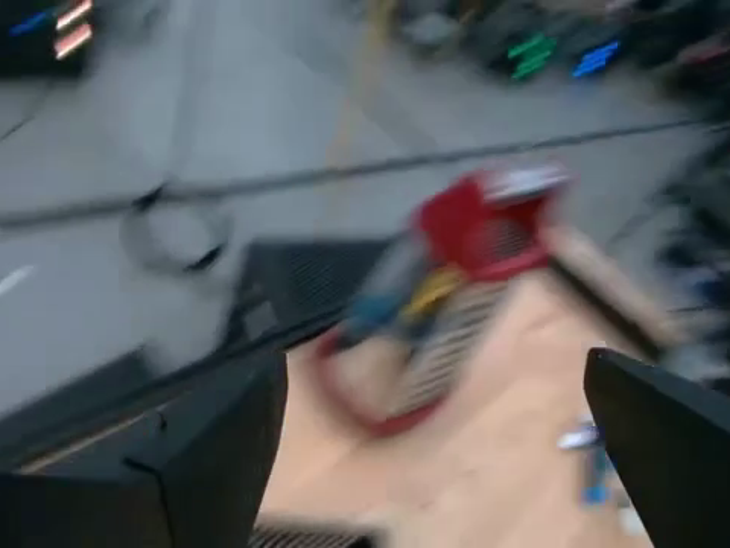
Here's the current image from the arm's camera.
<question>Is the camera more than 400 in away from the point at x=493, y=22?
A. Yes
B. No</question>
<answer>B.</answer>
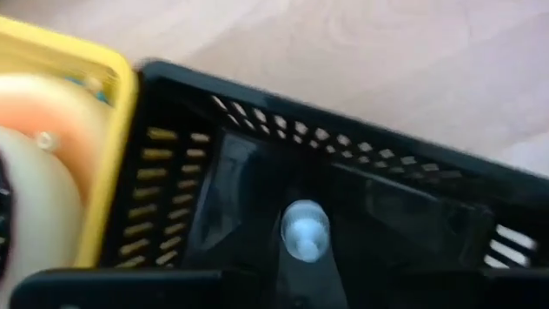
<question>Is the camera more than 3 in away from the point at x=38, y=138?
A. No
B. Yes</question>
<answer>B.</answer>
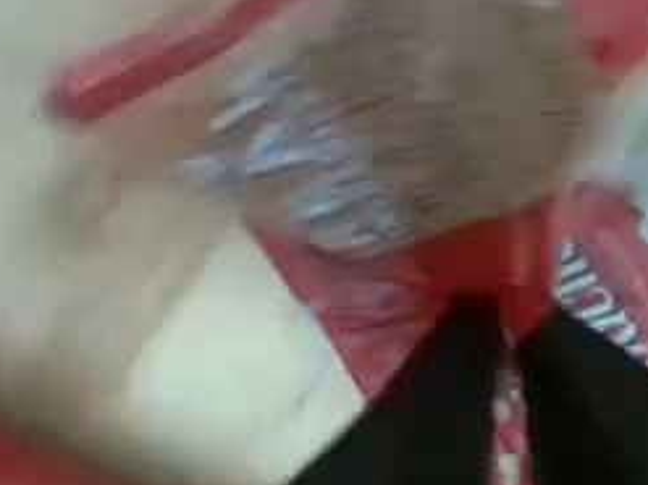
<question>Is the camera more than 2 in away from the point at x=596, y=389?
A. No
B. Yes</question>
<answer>B.</answer>
